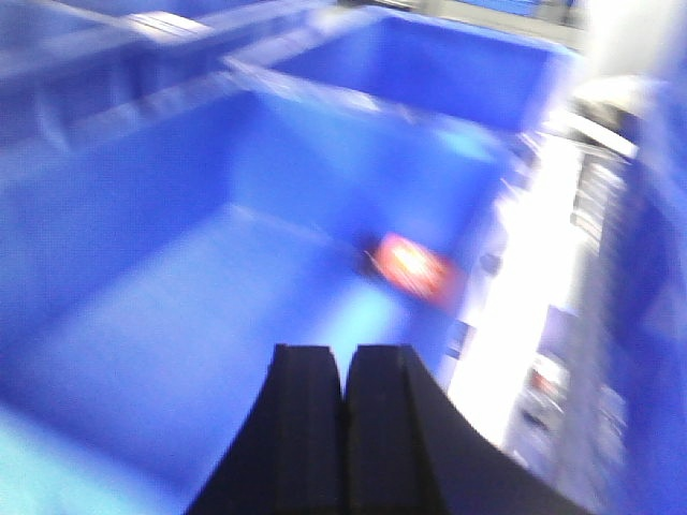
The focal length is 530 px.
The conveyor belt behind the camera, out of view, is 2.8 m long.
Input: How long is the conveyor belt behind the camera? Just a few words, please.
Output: 2.8 m
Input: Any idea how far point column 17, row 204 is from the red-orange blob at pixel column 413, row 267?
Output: 0.349 m
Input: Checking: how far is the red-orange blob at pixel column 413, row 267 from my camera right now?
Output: 0.546 m
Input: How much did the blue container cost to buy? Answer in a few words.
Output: Can't tell from the photo
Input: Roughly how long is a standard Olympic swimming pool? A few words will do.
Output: 50 metres
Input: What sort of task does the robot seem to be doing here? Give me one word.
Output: Picking
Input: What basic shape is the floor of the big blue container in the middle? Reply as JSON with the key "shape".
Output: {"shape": "rectangle"}
